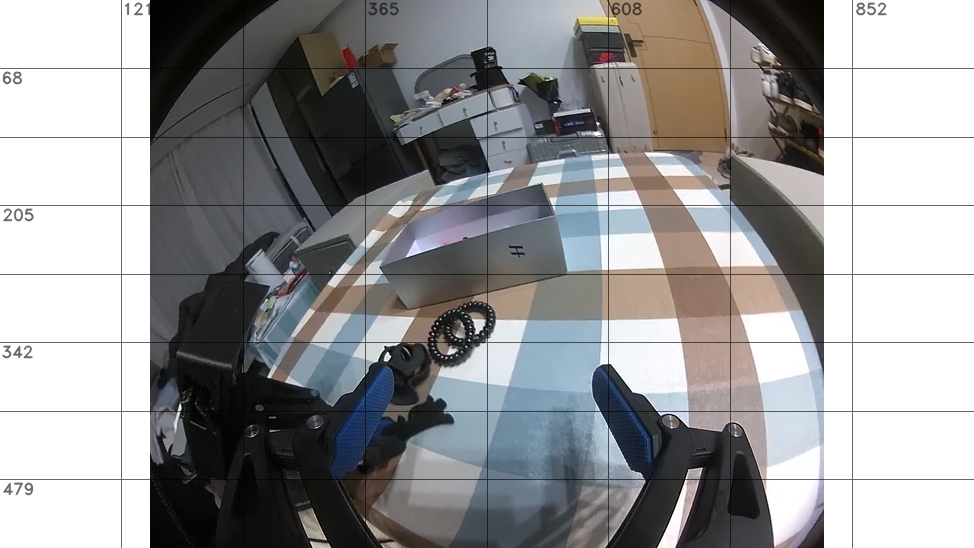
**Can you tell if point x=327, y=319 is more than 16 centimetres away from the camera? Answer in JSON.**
{"value": true}

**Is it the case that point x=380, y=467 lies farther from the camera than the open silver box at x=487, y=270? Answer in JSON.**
{"value": false}

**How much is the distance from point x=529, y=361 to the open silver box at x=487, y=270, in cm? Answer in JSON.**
{"value_cm": 9.8}

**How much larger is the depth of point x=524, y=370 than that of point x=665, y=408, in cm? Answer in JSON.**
{"value_cm": 6.0}

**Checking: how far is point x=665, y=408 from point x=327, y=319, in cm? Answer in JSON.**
{"value_cm": 43.4}

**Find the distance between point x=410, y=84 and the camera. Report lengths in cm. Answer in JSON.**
{"value_cm": 166.6}

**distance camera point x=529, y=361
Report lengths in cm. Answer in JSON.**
{"value_cm": 19.1}

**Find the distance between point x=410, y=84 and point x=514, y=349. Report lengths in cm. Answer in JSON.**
{"value_cm": 252.0}

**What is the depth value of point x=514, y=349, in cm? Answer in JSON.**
{"value_cm": 20.3}

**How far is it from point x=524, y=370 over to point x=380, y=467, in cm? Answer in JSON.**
{"value_cm": 13.8}

